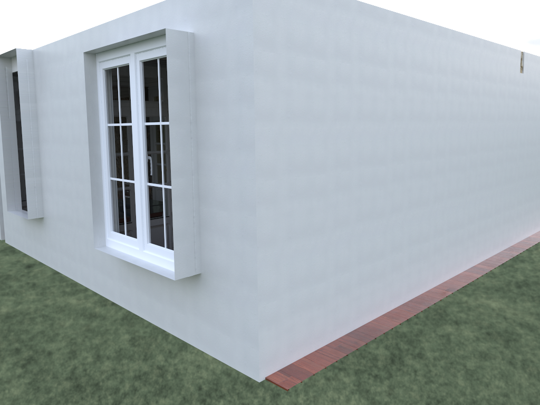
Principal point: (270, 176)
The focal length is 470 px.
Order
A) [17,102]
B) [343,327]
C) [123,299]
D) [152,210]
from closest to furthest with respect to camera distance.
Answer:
[343,327] < [123,299] < [152,210] < [17,102]

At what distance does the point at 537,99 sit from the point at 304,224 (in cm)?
600

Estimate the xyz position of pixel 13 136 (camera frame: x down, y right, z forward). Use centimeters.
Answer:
(-61, -391, 712)

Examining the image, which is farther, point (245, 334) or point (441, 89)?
point (441, 89)

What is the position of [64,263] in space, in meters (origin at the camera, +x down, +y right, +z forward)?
(1.15, -2.72, 6.18)

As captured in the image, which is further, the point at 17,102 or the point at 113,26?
the point at 17,102

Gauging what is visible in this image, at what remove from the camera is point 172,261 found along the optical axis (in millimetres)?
4013

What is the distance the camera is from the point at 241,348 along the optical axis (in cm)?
365

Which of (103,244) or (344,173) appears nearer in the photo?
(344,173)

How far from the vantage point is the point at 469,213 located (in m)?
6.09

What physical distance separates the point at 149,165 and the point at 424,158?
3.40m

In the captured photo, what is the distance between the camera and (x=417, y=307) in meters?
4.90

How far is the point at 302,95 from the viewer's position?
367cm

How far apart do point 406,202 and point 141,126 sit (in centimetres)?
280

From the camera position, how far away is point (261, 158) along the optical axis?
11.1ft

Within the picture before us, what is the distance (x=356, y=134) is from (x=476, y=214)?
3013mm

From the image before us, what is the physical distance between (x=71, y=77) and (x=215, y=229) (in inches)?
120

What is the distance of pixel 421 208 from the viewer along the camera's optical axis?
5.16 meters

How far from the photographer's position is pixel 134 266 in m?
4.81

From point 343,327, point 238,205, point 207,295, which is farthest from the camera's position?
point 343,327

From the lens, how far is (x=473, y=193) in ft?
20.1

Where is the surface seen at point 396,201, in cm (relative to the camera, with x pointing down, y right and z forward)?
(26, 129, 477)

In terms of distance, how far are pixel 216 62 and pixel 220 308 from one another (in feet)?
6.45
